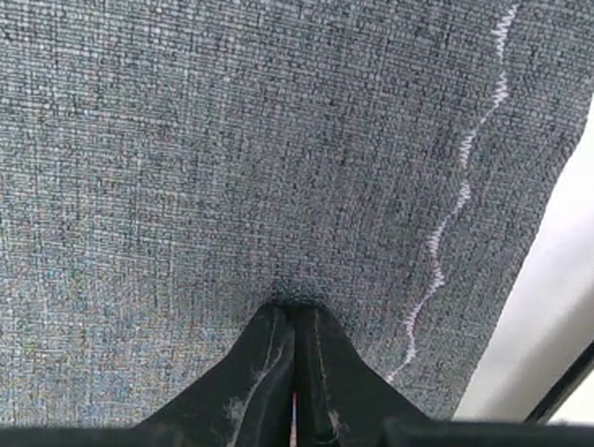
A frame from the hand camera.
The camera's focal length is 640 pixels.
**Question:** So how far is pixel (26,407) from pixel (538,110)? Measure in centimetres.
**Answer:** Best guess: 13.6 cm.

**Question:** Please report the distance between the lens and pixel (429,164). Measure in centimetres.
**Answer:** It's about 13.0 cm away.

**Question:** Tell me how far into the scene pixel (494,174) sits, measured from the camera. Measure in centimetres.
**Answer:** 13.3 cm from the camera.

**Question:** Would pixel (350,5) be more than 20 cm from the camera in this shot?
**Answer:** no

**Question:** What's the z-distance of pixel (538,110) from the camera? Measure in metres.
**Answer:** Roughly 0.127 m from the viewpoint.

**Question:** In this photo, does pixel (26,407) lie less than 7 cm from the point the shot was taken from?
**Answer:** no

